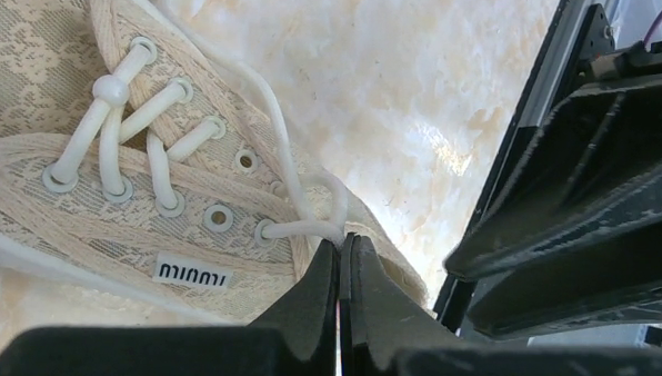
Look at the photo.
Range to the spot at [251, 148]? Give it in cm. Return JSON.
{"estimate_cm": 17.1}
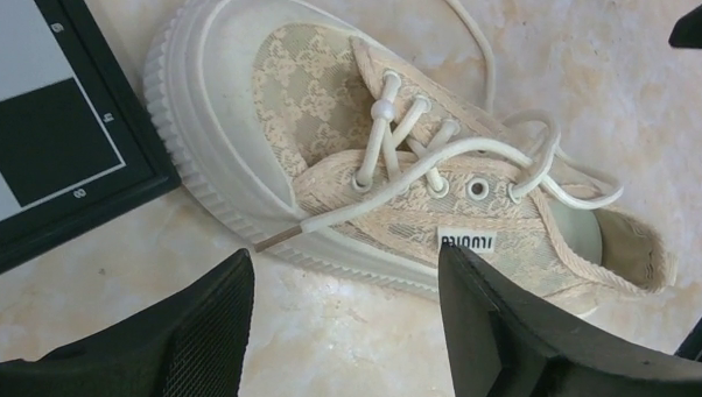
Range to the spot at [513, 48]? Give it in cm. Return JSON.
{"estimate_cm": 32.1}
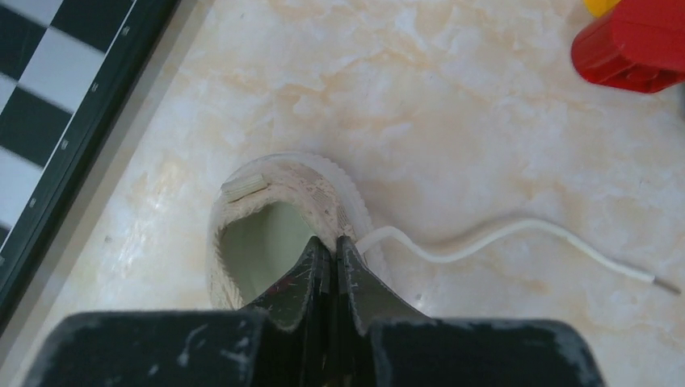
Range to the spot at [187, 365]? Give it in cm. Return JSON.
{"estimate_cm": 3.0}
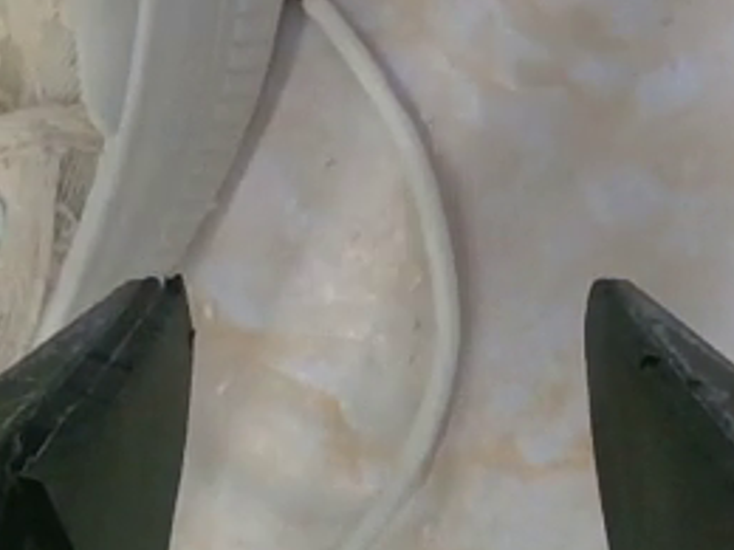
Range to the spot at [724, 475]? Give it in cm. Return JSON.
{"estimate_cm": 8.8}
